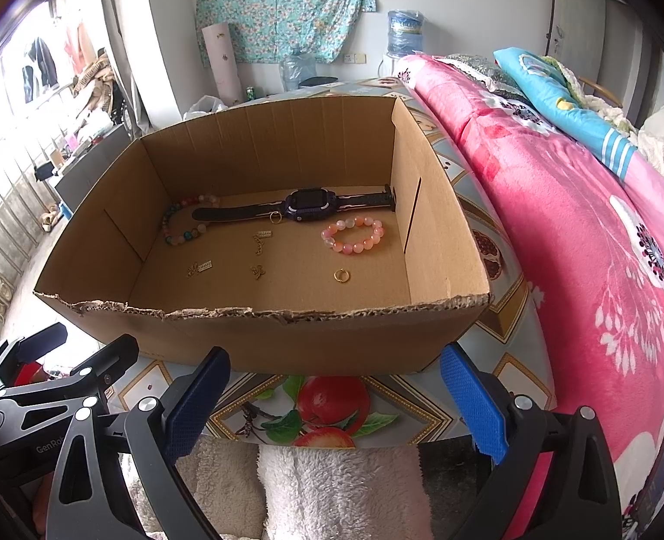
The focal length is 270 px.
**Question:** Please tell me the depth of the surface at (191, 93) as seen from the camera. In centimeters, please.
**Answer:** 142.7

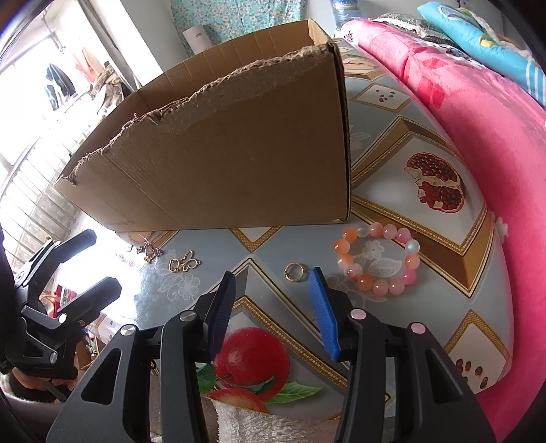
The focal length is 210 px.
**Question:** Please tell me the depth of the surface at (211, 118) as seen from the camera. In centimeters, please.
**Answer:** 7.8

